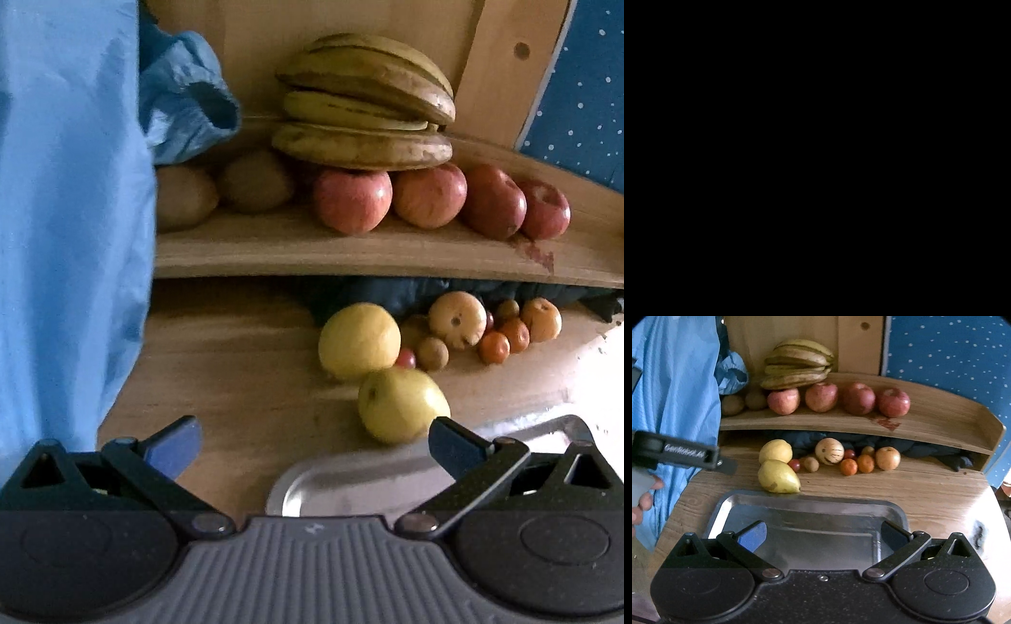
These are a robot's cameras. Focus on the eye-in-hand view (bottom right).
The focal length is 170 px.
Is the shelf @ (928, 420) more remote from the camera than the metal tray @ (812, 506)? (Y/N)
Y
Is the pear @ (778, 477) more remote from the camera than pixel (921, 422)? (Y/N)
N
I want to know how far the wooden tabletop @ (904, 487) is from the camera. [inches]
about 11.5 inches
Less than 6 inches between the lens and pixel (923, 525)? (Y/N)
N
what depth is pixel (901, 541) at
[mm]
about 95 millimetres
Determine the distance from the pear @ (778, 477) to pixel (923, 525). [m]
about 0.235 metres
